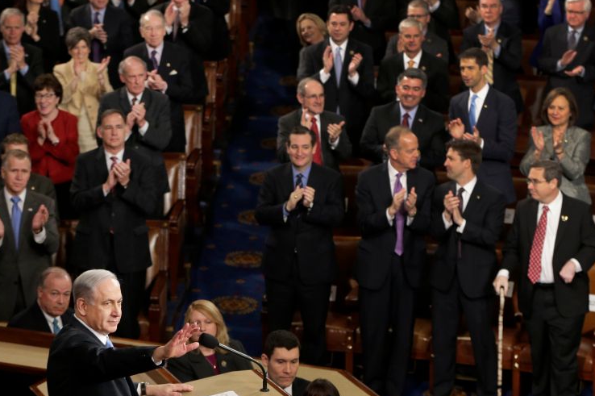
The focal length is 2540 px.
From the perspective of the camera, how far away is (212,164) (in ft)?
51.6

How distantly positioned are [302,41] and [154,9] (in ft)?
3.29

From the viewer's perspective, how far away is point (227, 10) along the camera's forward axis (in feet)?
53.4

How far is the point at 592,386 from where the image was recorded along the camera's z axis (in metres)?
12.5

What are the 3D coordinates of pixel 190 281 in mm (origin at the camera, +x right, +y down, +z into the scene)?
(-590, 463, 13998)

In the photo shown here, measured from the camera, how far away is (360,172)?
1241 cm

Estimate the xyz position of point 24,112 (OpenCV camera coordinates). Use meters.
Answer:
(-1.51, -0.47, 14.06)

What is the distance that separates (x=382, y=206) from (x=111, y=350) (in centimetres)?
528

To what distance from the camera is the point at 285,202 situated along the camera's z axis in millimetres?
11859

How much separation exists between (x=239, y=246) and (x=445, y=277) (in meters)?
3.11

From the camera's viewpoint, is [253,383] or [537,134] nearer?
[253,383]

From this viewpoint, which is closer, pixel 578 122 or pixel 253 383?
pixel 253 383

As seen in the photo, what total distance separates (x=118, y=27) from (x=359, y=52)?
1.61 metres

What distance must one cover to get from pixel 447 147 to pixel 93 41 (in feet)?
8.88

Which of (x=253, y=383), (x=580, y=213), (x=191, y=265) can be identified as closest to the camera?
(x=253, y=383)

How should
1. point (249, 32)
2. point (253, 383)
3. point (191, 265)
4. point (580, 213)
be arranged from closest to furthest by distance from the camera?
point (253, 383), point (580, 213), point (191, 265), point (249, 32)

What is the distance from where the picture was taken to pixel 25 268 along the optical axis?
38.2ft

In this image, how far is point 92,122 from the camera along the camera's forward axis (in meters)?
13.4

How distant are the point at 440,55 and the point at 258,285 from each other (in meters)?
1.74

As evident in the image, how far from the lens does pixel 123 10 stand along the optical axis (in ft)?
49.5

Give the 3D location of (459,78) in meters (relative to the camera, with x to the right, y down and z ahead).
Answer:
(0.99, -0.73, 15.53)

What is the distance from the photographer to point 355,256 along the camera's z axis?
1285 cm

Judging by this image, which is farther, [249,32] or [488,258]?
[249,32]
